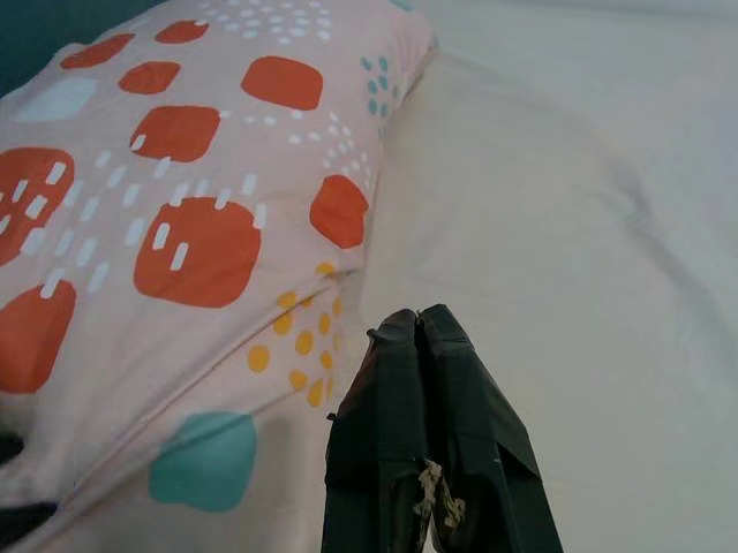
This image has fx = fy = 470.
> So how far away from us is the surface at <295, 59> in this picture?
0.346 metres
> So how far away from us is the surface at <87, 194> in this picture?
0.247 metres
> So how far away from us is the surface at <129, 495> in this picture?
0.191 metres
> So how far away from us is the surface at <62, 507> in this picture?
0.187 metres
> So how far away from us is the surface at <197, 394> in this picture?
0.213 metres
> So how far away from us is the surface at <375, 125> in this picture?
0.377 metres
